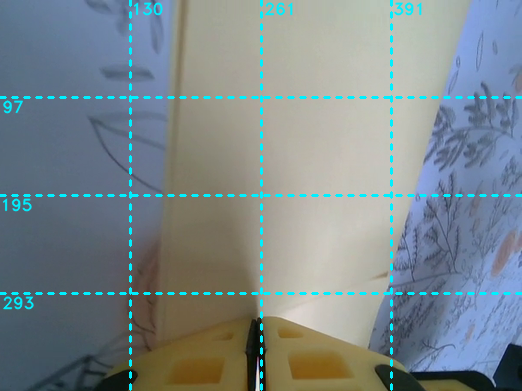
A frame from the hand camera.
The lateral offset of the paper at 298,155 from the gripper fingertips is 1.0 centimetres to the right.
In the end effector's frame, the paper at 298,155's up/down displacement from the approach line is 4.7 centimetres up.
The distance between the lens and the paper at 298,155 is 8.4 centimetres.
